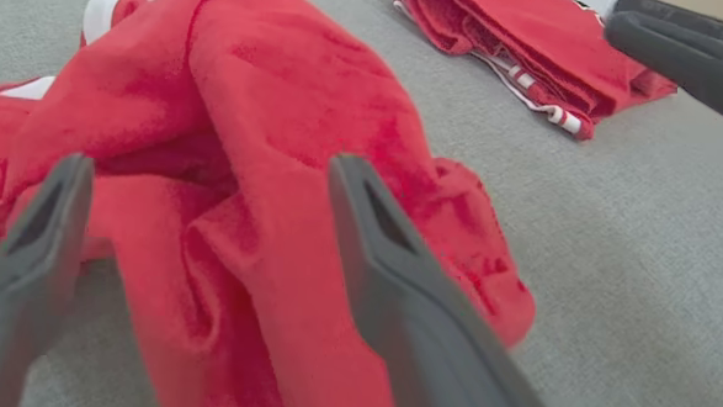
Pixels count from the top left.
Estimate the distance from the camera to the garment at pixel (x=216, y=90). Tell me briefly. Answer: The depth of the garment at pixel (x=216, y=90) is 146 mm.
Figure out the depth difference between the surface at (x=515, y=31) and the closer surface at (x=133, y=67)
Use a full sentence. Answer: The offset in depth of the surface at (x=515, y=31) relative to the surface at (x=133, y=67) is 239 mm.
Which one is more in the foreground, the surface at (x=597, y=183) or the surface at (x=101, y=100)? Use a full sentence. Answer: When the surface at (x=597, y=183) and the surface at (x=101, y=100) are compared by distance to the camera, the closer is the surface at (x=101, y=100).
